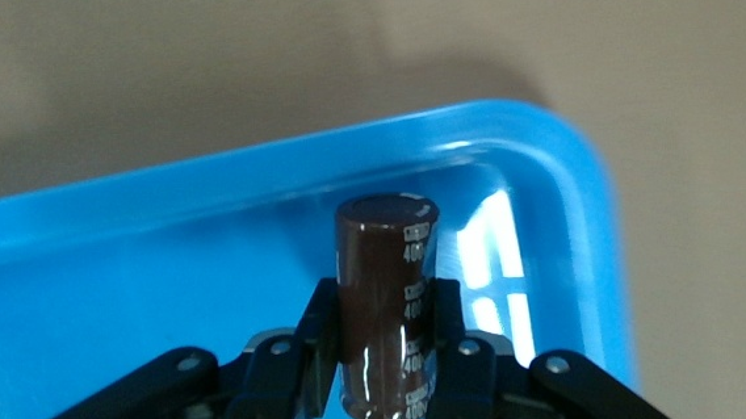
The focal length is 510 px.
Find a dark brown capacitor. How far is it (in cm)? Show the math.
Location: (384, 230)
Edges: (340, 311), (428, 311)
Size in the image = 428 − 340 = 88 px
Physical size ≈ 2.4 cm
Distance from the camera = focal length × physical size ÷ size in the image = 510 × 2.4 ÷ 88 = 13.9 cm
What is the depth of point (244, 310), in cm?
17.5
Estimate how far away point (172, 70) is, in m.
0.161
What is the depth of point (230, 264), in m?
0.171
